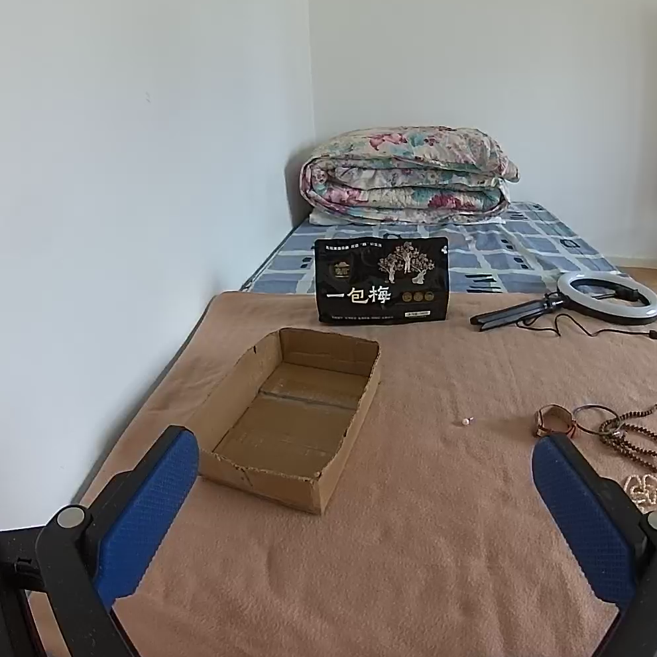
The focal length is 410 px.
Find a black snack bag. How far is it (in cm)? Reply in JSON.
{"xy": [365, 279], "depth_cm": 70.1}
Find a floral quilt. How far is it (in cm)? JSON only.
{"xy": [417, 174], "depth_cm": 129.0}
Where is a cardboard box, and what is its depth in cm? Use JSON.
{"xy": [277, 429], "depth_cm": 48.9}
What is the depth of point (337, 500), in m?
0.396
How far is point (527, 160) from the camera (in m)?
1.644
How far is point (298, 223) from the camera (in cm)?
145.7
